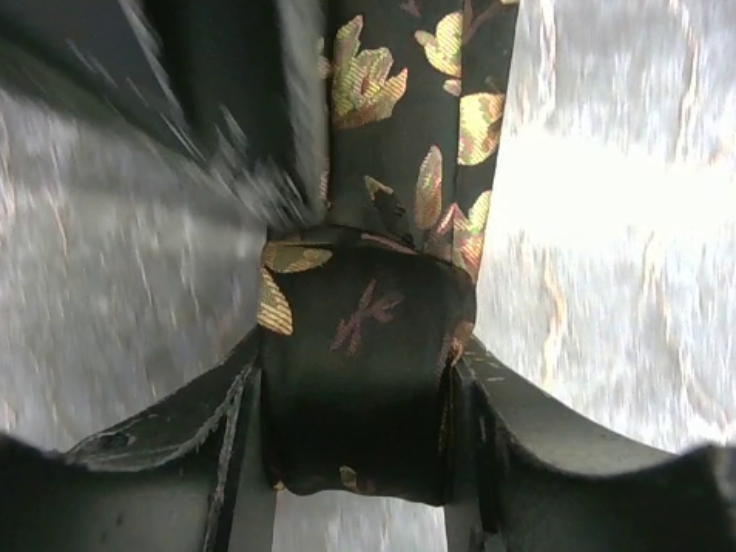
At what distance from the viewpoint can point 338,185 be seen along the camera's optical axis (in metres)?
0.148

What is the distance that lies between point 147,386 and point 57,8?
103 mm

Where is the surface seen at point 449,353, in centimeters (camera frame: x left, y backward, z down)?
(-1.6, -11.6, 1.5)

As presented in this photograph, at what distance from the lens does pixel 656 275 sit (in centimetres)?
16.4

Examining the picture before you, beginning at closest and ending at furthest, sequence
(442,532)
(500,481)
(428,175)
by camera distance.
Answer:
(500,481)
(428,175)
(442,532)

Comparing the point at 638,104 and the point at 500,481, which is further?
the point at 638,104

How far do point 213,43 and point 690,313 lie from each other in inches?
5.58

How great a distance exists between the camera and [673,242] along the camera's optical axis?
0.164 meters

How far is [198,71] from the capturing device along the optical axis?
0.317ft

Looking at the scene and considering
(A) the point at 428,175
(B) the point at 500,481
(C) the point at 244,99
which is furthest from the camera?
(A) the point at 428,175

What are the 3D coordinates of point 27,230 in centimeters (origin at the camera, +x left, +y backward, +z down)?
(9.0, -15.9, -1.2)

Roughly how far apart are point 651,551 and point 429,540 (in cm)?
13.4

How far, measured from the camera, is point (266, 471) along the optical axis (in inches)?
4.23

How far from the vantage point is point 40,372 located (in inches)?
6.31

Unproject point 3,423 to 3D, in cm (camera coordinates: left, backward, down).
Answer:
(9.6, -16.1, 3.9)

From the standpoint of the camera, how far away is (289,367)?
0.118m

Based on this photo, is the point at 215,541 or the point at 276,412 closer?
the point at 215,541

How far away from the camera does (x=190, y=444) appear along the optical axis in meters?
0.074

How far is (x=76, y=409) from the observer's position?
161mm

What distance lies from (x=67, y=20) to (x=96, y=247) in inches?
3.28

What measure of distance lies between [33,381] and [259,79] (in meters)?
0.112

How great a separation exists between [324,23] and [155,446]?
0.355 ft
